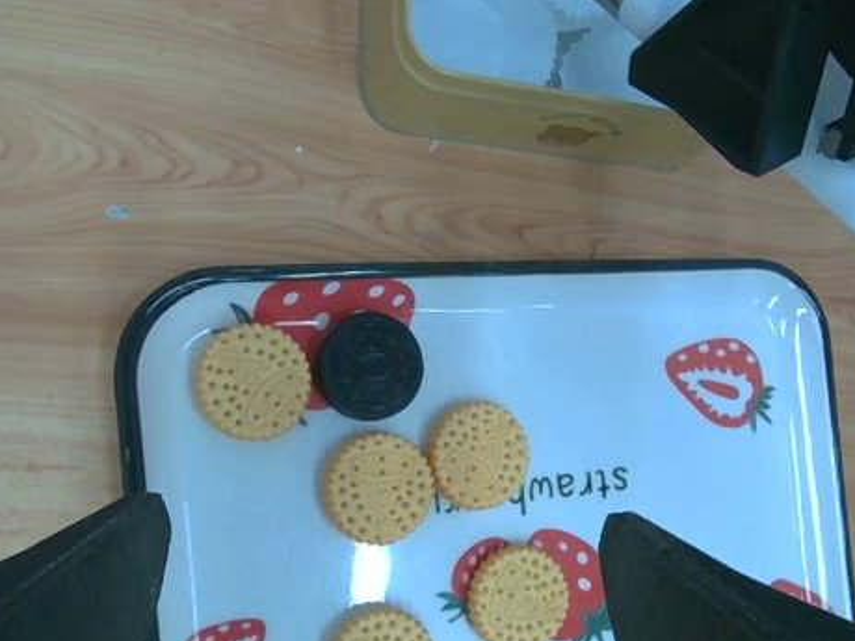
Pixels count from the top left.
Would pulling the golden cookie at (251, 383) to the left bring it closer to the centre of the photo?
[A] no
[B] yes
[A]
Would a rightward sideways sweep of the gripper, in the camera's view, be the direction that could clip the golden cookie?
[A] no
[B] yes
[A]
Would cropping away the right half of this picture keep the part of the tray at (558, 339) in view?
[A] yes
[B] no
[B]
If an object sitting exactly at the photo's centre swapped places with the tray at (558, 339), which way would that object move, right or left?
[A] left
[B] right
[B]
